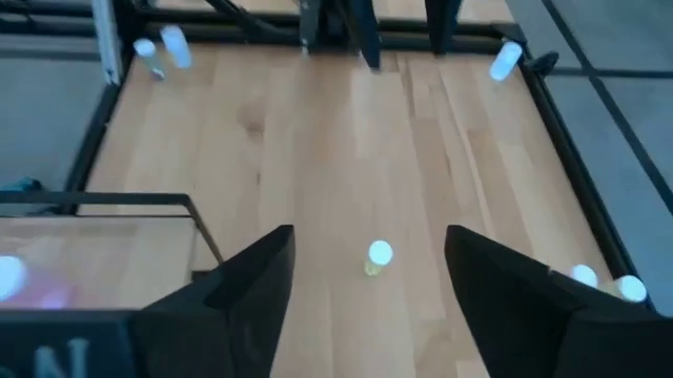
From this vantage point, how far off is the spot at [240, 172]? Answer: 0.49 metres.
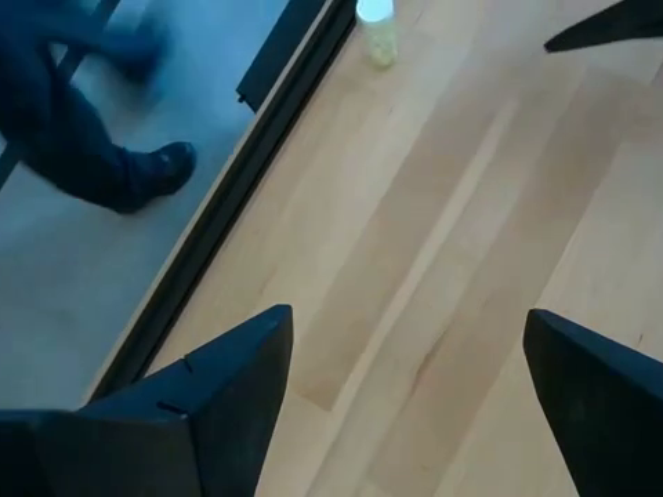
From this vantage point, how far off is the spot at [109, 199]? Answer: 1.23 metres.
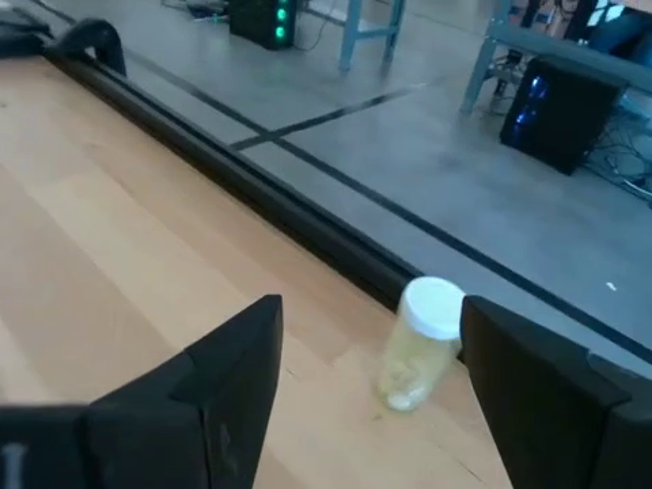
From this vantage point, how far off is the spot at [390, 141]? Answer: 2.28 metres.
